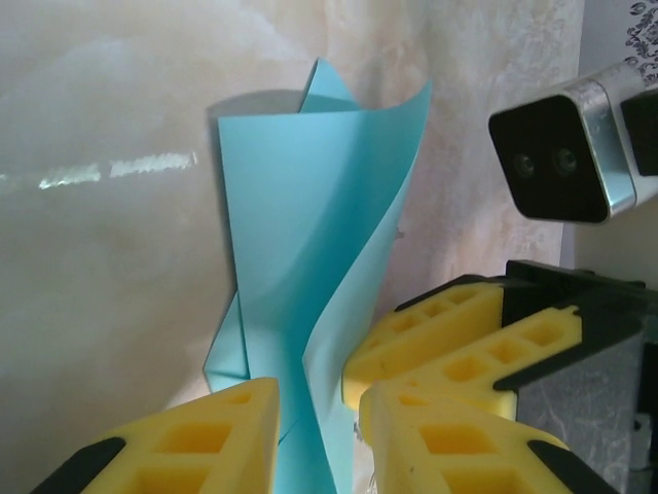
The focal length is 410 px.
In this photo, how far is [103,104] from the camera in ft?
0.245

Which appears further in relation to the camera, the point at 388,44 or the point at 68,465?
the point at 388,44

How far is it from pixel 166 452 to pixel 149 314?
3.3 cm

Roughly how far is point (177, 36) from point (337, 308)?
0.261 ft

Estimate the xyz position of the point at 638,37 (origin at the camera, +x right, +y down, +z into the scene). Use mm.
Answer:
(386, -259, 488)

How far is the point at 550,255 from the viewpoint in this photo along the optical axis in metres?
0.468

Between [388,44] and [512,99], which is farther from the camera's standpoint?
[512,99]

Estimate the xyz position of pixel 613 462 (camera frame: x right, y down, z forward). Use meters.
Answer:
(0.064, 0.047, 0.088)

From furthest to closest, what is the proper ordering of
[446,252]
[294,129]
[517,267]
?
[446,252]
[517,267]
[294,129]

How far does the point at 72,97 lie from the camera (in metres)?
0.071

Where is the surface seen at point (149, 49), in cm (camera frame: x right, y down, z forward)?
(-3.5, -4.0, 8.0)

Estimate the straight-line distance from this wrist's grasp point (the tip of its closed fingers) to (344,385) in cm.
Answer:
3.2

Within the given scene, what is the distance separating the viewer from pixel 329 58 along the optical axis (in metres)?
0.122

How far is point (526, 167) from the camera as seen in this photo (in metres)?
0.134

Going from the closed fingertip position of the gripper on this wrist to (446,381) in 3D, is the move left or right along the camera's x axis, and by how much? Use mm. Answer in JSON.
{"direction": "right", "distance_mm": 28}

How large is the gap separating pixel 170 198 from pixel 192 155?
0.011 meters

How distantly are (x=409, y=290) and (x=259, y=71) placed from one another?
0.119 m

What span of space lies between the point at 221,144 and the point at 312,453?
10.3 cm

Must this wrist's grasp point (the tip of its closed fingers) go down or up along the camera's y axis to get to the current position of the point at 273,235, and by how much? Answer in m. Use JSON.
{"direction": "up", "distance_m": 0.039}

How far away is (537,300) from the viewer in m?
0.132

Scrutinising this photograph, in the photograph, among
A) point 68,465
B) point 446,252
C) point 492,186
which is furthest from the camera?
point 492,186

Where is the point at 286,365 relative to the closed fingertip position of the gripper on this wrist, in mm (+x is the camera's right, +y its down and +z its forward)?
(-12, 1, 30)

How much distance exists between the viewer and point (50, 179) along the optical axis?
2.74 inches

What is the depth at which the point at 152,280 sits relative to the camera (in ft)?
0.286

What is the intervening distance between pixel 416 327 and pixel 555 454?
0.227 feet

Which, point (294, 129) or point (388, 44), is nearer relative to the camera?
point (294, 129)

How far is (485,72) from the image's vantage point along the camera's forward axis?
0.228m
